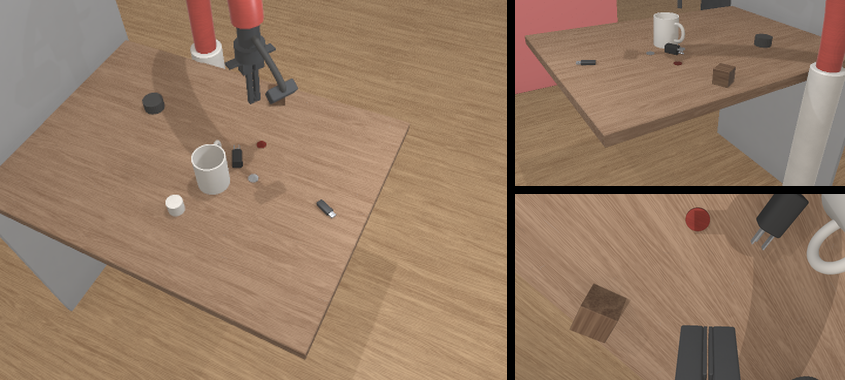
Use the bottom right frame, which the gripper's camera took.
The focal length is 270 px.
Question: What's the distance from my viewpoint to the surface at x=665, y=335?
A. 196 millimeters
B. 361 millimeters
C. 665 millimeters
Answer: B

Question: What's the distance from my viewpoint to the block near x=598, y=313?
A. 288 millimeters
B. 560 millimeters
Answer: A

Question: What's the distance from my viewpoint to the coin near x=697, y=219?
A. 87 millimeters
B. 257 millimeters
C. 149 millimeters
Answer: B

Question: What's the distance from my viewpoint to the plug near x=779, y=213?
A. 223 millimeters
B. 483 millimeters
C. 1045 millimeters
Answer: A

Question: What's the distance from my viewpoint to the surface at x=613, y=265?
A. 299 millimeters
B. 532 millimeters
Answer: A

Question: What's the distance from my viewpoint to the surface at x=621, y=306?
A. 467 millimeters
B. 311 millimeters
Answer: B

